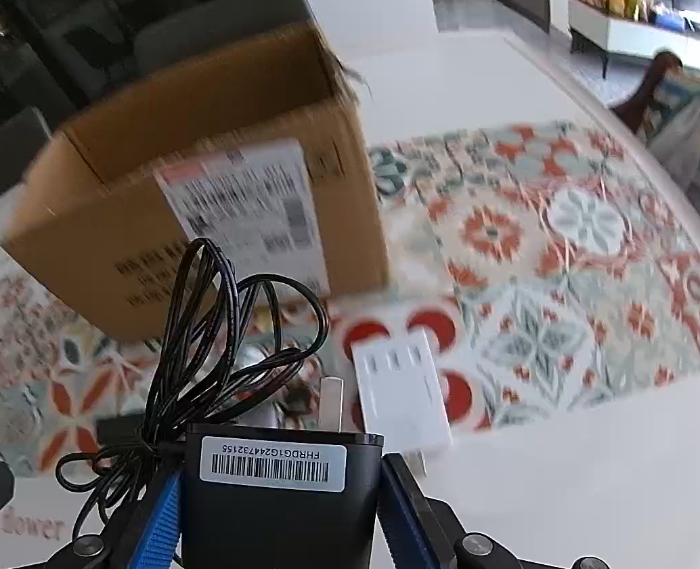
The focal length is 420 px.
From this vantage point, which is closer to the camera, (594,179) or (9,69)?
(594,179)

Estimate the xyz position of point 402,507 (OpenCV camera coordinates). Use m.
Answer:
(0.013, 0.049, 0.084)

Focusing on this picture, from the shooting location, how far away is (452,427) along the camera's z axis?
9.38 inches

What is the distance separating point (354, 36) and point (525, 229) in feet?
4.334

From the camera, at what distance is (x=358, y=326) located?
0.957ft

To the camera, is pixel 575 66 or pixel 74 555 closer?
pixel 74 555

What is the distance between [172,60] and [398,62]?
47.5cm

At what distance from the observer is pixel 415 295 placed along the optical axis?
300 mm

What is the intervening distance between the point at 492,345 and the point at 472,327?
1.9 centimetres

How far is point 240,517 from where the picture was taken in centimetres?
8.8

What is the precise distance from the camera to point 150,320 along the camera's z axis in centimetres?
28.7

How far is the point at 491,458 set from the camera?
0.731 ft

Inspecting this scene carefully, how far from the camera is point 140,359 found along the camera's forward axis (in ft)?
1.017

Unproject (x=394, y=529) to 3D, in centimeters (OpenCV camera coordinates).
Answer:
(1.2, 5.7, 8.7)

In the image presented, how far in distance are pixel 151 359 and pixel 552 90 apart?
54.0 cm

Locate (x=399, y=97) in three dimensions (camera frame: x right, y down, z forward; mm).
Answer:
(66, -226, 469)

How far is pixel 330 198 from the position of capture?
225mm

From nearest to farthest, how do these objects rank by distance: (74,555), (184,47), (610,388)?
(74,555) < (610,388) < (184,47)

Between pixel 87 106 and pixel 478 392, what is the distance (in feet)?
5.994

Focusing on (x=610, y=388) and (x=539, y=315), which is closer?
(x=610, y=388)

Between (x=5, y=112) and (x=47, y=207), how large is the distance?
6.047ft

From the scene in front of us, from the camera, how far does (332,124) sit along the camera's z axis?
18.9cm

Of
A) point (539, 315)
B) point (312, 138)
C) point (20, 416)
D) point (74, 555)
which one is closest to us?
point (74, 555)
